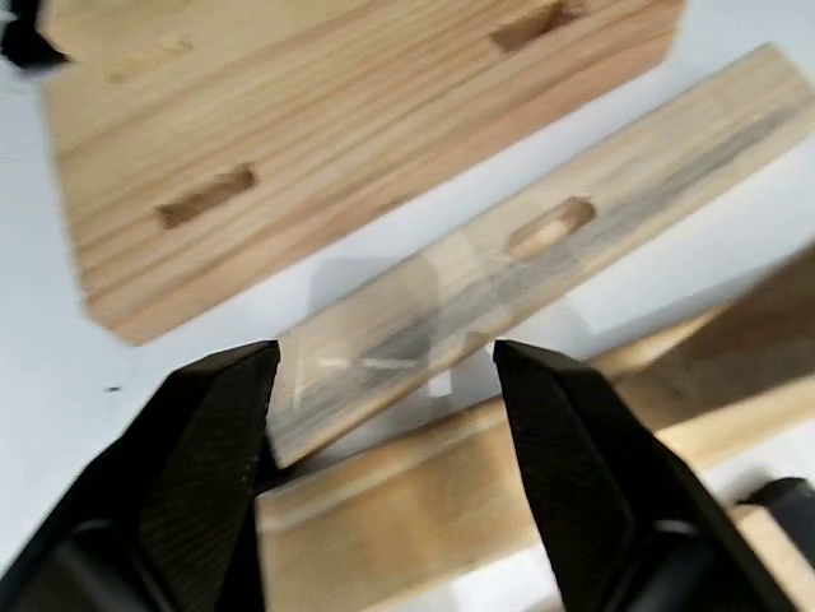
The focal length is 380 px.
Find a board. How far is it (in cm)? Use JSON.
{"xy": [366, 351], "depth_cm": 11.8}
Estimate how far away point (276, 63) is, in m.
0.157
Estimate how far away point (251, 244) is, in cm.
13.0
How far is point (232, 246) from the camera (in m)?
0.129
